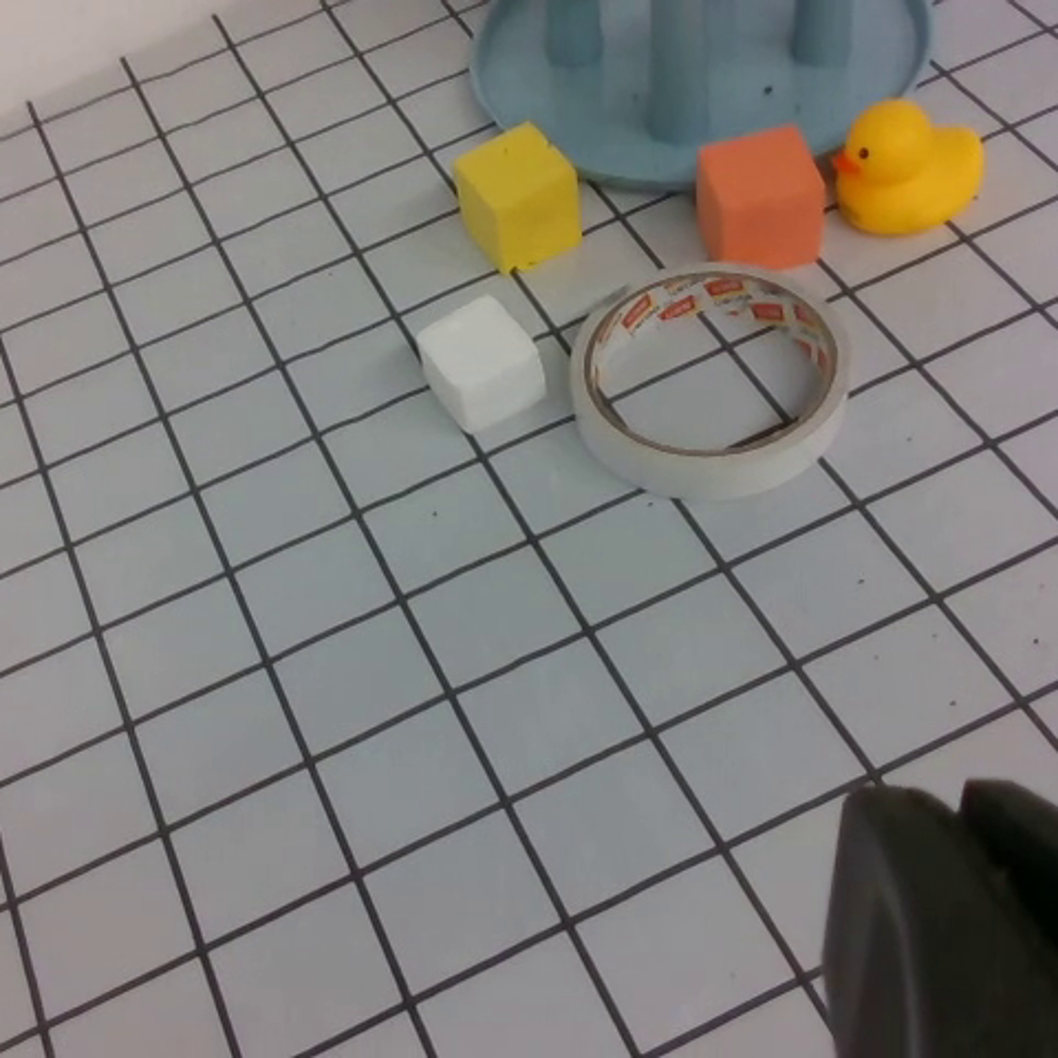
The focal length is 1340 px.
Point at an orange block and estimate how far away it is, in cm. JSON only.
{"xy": [759, 181], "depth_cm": 47.5}
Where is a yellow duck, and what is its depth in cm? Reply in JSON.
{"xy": [904, 170], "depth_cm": 47.9}
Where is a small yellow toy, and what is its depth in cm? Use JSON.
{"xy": [519, 188], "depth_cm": 49.6}
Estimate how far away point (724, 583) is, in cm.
42.6
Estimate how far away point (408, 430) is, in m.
0.485
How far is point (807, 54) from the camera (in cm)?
55.4
